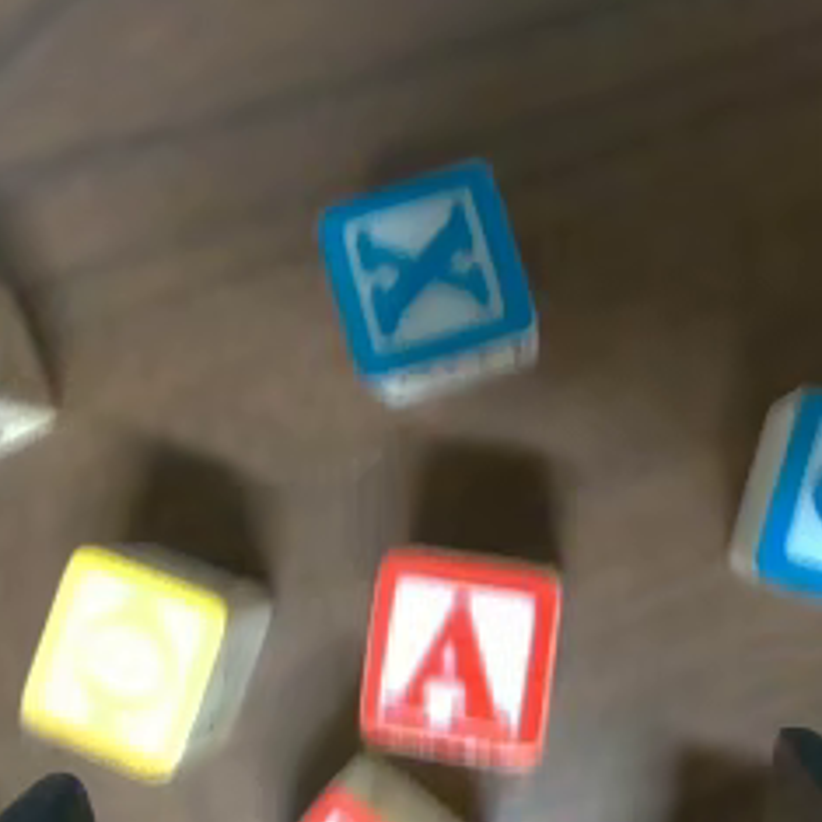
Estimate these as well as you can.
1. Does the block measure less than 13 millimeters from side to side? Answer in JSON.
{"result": false}
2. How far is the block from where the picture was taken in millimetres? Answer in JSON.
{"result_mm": 181}
